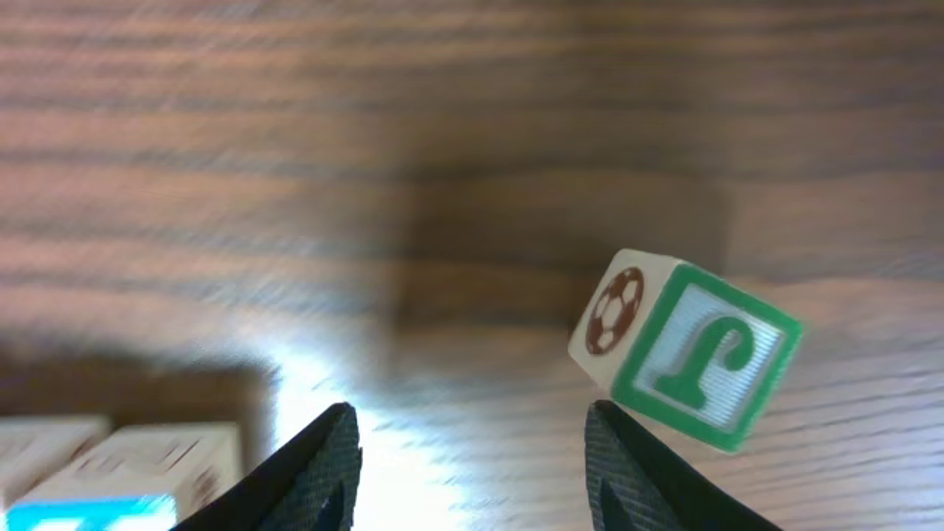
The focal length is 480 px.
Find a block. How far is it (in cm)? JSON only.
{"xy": [158, 471], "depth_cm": 9.7}
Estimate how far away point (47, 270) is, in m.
0.111
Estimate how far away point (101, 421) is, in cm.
11.3
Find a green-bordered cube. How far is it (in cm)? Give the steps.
Pixel: (683, 344)
Edge pixels: (646, 415), (717, 277)
Apparent span = sqrt((717 - 646)^2 + (415 - 277)^2) = 155 px
True span ≈ 2.9 cm
Distance from the camera = focal length * true span / apparent span = 480 * 2.9 / 155 = 9.0 cm
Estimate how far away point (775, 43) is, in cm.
11.5
